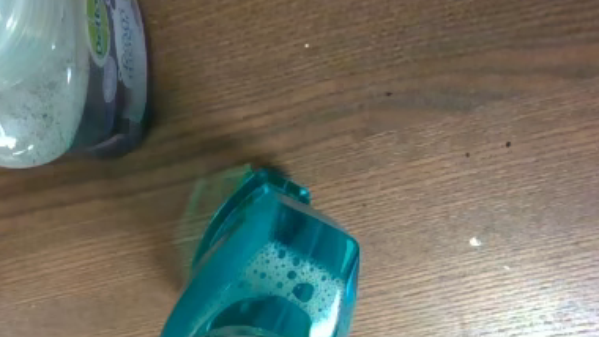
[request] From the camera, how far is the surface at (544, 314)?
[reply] 9.9 inches
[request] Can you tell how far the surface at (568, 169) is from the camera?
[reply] 9.7 inches
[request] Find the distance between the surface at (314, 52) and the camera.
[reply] 9.2 inches
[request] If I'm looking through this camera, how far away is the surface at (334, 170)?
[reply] 9.4 inches
